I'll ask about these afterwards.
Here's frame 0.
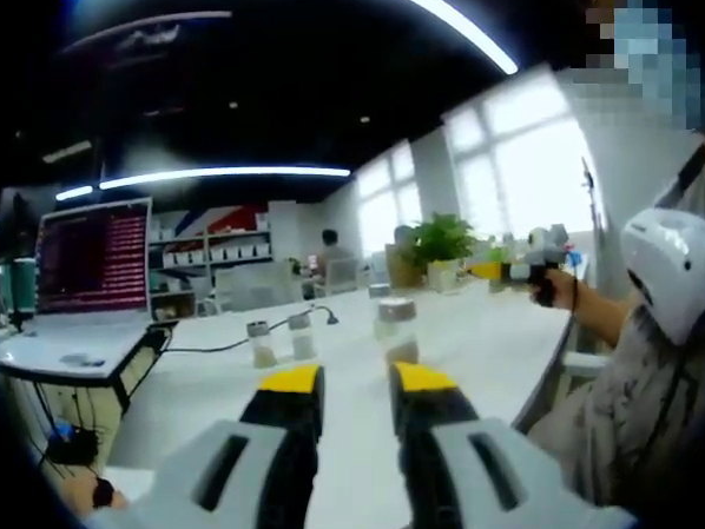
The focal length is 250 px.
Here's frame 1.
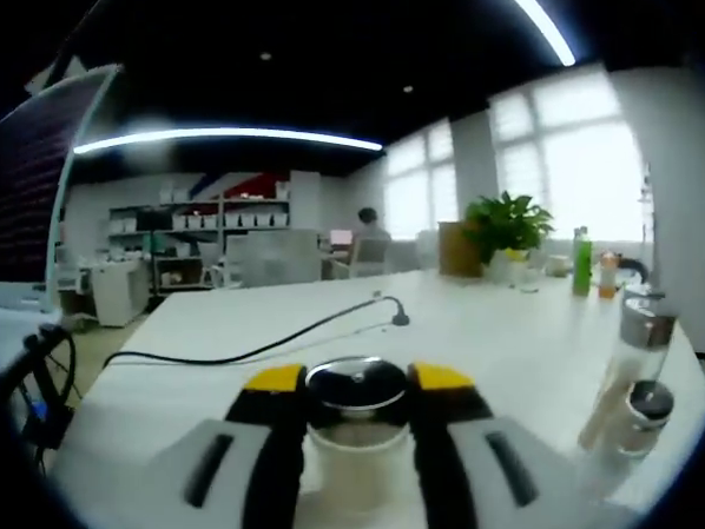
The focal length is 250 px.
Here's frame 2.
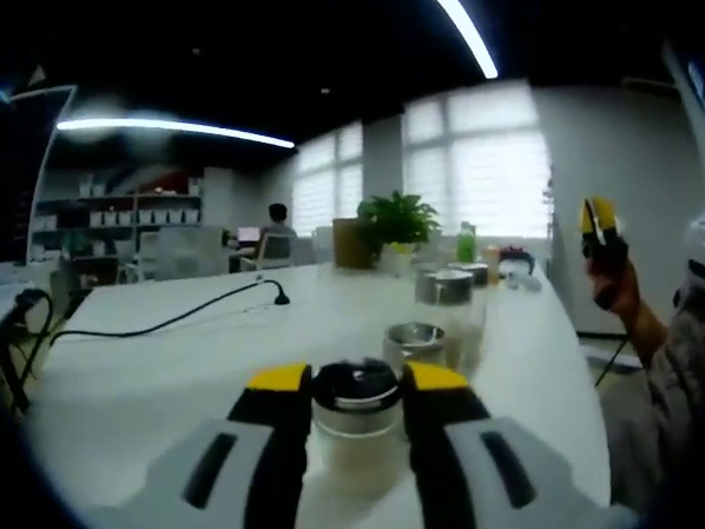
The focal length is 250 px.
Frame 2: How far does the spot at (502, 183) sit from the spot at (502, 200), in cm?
Around 18.5 cm.
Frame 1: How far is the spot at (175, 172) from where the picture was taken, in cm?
383.7 cm or so.
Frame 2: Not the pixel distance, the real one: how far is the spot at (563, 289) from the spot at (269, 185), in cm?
Close to 557.5 cm.
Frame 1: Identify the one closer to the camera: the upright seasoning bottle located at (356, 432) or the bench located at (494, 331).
The upright seasoning bottle sits closer.
